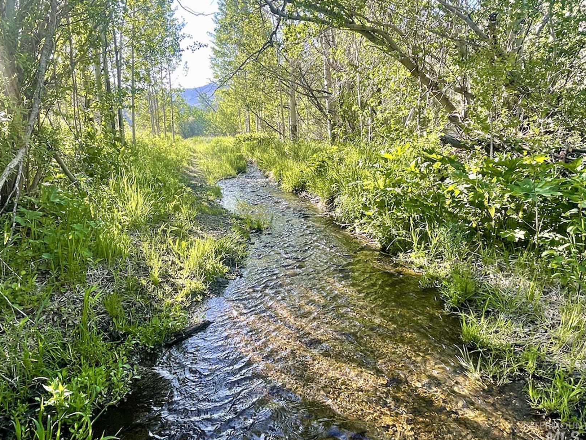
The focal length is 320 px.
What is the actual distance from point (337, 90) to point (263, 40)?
508 cm

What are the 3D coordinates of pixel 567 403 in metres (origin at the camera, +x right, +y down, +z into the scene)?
(1.95, 1.31, 2.32)

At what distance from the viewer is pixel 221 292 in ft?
13.9

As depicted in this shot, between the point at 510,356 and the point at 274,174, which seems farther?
the point at 274,174

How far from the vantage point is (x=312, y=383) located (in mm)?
2664

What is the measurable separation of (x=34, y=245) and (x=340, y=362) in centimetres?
315

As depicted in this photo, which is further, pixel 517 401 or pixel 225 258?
pixel 225 258

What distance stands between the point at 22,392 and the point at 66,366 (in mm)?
293

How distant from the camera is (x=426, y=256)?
4.58m

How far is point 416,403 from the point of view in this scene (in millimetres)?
2453

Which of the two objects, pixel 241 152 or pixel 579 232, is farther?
pixel 241 152

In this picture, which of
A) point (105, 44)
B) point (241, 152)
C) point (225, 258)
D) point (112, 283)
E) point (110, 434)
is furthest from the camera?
point (241, 152)

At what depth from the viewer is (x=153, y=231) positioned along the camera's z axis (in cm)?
504

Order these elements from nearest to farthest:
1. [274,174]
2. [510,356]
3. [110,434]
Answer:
[110,434]
[510,356]
[274,174]

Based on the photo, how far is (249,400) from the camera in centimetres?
250

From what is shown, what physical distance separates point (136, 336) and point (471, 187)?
427 cm

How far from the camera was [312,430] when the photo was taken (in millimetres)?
2248

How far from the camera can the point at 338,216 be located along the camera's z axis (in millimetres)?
6754

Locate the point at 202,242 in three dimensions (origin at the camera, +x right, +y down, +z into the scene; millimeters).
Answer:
(-1415, 344, 4874)

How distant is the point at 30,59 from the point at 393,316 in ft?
15.9

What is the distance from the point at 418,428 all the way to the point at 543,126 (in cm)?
495

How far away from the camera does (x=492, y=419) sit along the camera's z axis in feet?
7.59

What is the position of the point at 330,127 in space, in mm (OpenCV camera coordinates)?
(1479, -3694, 12678)
